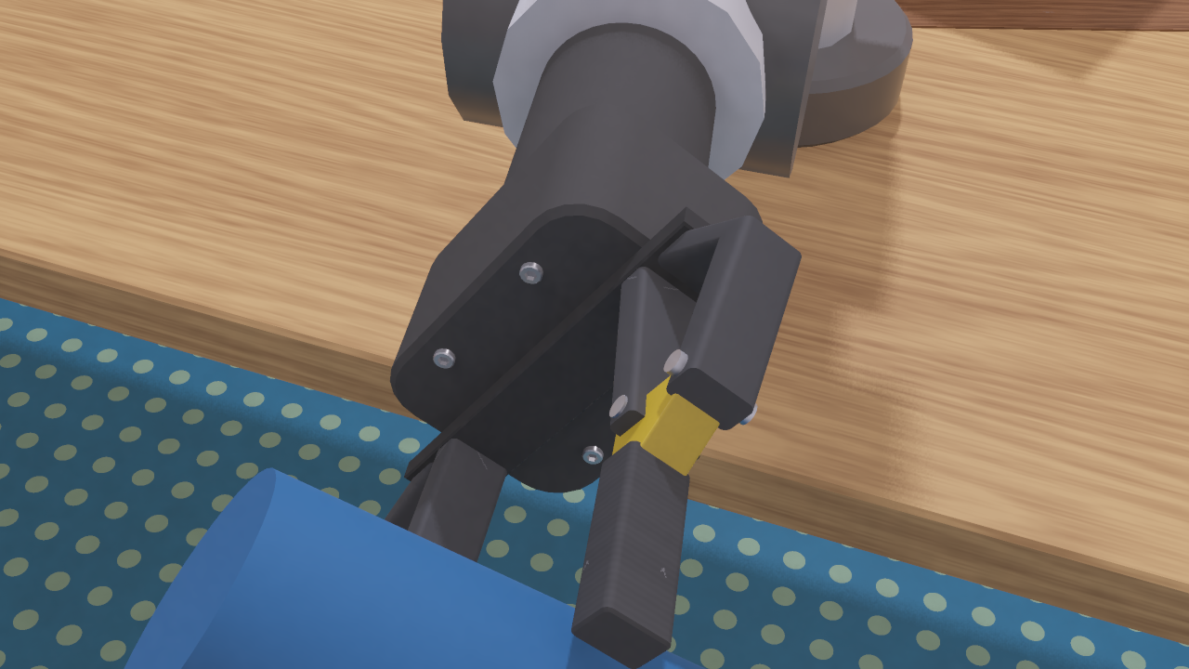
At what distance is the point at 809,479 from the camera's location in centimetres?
43.7

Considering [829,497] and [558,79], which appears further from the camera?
[829,497]

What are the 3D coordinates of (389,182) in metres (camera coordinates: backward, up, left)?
(-0.552, 0.066, 0.089)

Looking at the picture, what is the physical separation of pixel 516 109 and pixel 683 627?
3.933 feet

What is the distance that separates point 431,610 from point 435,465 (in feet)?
0.350

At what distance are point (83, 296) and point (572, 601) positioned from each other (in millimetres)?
1083

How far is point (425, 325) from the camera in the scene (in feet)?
0.948

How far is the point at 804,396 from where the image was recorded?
0.466 metres

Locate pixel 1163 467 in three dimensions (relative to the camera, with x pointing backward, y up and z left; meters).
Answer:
(-0.448, -0.047, -0.200)

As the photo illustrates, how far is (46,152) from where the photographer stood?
557mm

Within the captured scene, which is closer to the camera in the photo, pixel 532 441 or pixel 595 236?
pixel 595 236

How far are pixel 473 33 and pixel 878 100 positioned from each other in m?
0.254

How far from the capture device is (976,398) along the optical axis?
47.0cm

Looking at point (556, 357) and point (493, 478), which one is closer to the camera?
point (556, 357)

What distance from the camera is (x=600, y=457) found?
0.301 metres

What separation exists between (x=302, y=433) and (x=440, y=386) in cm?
145.5

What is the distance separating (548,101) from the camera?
0.335m

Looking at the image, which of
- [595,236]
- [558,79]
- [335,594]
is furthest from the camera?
[558,79]

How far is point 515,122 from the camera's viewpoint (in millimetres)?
386

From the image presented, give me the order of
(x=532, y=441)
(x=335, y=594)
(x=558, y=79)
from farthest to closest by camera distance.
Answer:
(x=558, y=79), (x=532, y=441), (x=335, y=594)

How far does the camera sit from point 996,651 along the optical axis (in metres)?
1.496

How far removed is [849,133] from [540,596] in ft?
1.367

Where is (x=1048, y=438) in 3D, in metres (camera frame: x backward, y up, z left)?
(-0.456, -0.037, -0.163)
